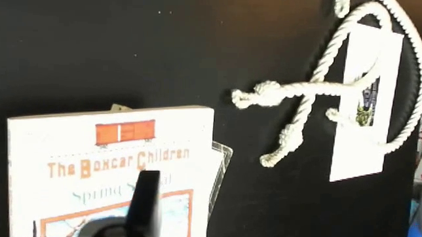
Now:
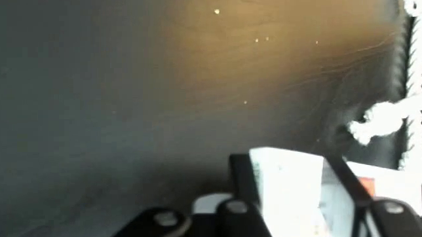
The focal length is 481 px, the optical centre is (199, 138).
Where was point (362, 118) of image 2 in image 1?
[251, 88]
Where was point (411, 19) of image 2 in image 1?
[341, 19]
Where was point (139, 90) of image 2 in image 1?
[47, 29]
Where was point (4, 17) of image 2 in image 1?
out of view
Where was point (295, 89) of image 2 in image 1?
[188, 53]
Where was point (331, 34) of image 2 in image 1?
[241, 17]
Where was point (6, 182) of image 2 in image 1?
out of view
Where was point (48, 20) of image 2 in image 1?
out of view
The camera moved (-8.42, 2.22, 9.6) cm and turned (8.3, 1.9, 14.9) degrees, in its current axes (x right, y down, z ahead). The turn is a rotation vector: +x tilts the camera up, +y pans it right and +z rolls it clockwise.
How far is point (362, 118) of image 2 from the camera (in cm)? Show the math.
In image 1: (251, 88)
Lens distortion: small
Without the rotation = (251, 88) rotated by (-8.3, -1.9, -14.9) degrees = (229, 148)
Parallax in x = 229 − 362 = -133 px
Pixels from centre = 229 − 199 = 30 px
Depth = (focal length × move right − pixels from centre × move ahead) / parallax = (481 × (-8.42) − 30 × 9.6) / (-133) = (-4050.02 − 288) / (-133) = -4338.02 / (-133) = 32.6 cm
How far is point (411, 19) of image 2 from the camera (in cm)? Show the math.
In image 1: (341, 19)
Lens distortion: small
Without the rotation = (341, 19) rotated by (-8.3, -1.9, -14.9) degrees = (295, 62)
Parallax in x = 295 − 411 = -116 px
Pixels from centre = 295 − 199 = 96 px
Depth = (focal length × move right − pixels from centre × move ahead) / parallax = (481 × (-8.42) − 96 × 9.6) / (-116) = (-4050.02 − 921.6) / (-116) = -4971.62 / (-116) = 42.9 cm
